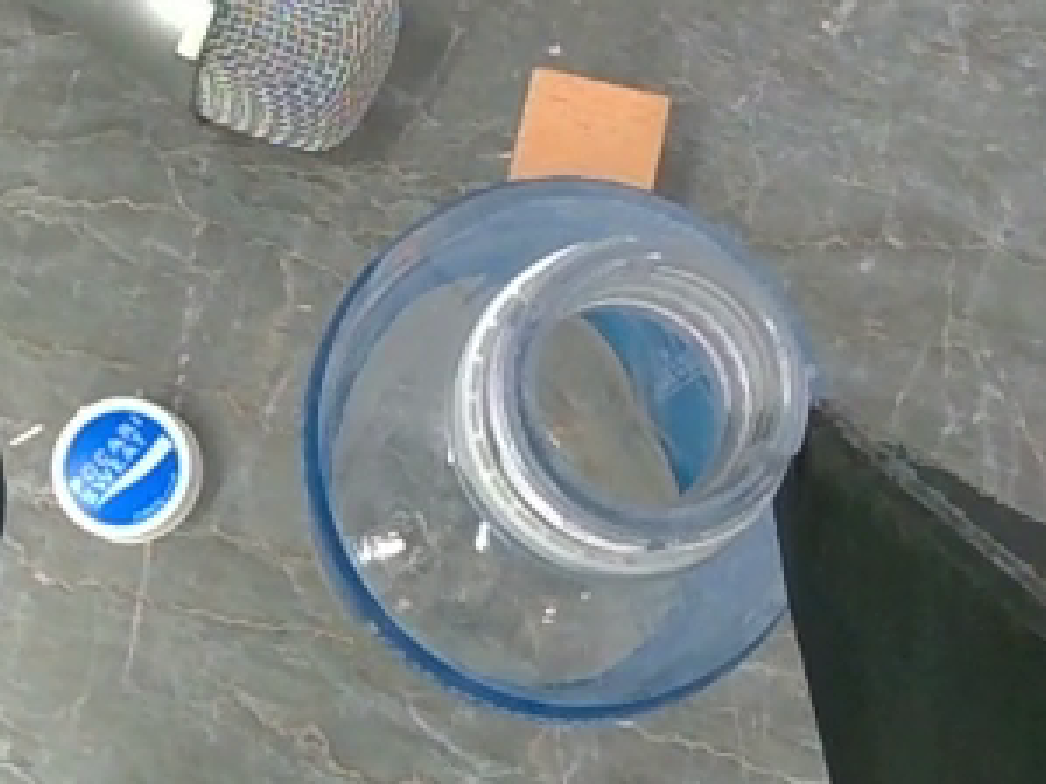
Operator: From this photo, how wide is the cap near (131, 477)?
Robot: 3.1 cm
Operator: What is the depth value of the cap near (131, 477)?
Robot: 31.4 cm
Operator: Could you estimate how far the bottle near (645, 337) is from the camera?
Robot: 14.3 cm
